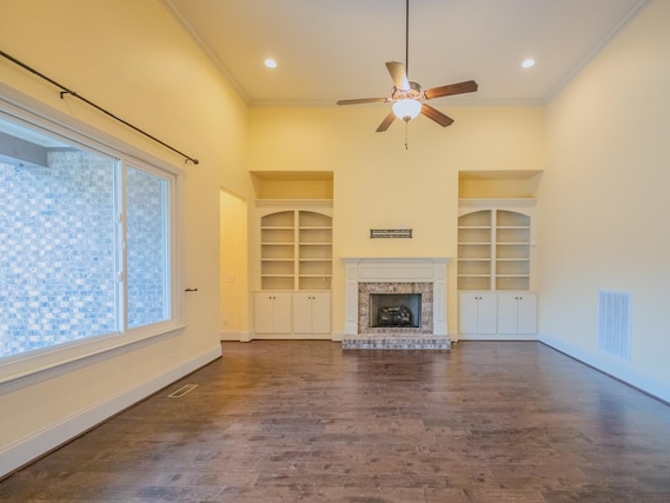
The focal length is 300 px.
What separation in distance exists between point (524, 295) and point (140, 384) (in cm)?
561

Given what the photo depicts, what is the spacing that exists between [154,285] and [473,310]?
480 centimetres

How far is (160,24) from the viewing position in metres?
3.18

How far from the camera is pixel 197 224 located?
12.7 feet

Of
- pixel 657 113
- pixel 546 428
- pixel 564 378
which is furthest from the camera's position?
pixel 564 378

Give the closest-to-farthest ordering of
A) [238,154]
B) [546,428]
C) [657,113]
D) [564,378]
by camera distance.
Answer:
1. [546,428]
2. [657,113]
3. [564,378]
4. [238,154]

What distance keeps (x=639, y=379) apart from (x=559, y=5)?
160 inches

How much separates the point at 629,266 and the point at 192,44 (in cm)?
567

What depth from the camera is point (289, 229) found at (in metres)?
5.60

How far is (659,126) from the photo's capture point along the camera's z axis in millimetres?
2916

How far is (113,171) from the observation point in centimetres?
285

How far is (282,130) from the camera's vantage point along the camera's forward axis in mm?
5282

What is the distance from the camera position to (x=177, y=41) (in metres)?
3.44

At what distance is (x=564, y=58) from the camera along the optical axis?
395 cm

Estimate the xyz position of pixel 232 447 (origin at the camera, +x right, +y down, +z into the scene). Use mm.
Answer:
(-744, 1431, 2252)

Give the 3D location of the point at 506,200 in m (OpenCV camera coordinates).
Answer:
(3.04, -0.89, 5.26)

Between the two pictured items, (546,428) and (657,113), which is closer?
(546,428)

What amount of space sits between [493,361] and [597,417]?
1540mm

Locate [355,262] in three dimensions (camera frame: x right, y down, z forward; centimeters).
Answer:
(35, 18, 510)

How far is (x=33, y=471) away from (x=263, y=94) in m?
5.04

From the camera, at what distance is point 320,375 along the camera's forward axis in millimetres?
3688

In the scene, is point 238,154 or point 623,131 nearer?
point 623,131

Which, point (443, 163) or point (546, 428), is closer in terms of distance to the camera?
point (546, 428)
